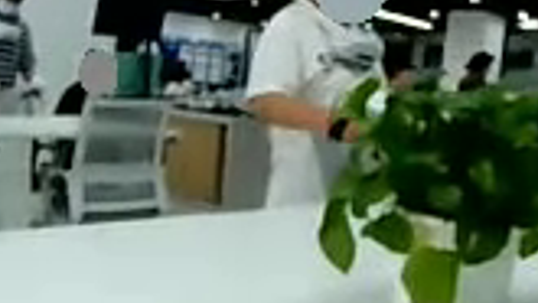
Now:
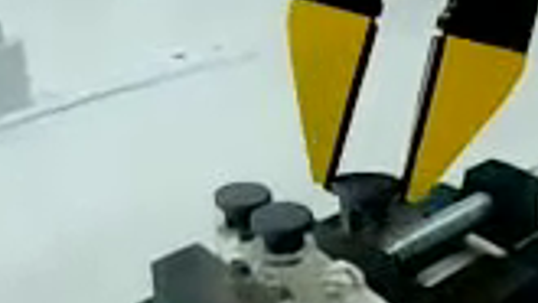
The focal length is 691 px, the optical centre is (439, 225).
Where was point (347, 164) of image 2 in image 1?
out of view
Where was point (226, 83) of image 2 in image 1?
out of view
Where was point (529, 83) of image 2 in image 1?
out of view
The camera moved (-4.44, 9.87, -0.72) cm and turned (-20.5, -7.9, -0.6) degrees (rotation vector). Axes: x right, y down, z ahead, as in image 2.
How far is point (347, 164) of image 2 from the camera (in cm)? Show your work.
Match in image 1: out of view, so can't triangulate
Depth by eye ~ 39.1 cm
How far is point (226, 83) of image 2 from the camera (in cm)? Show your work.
Match in image 1: out of view, so can't triangulate
Depth by eye ~ 50.5 cm
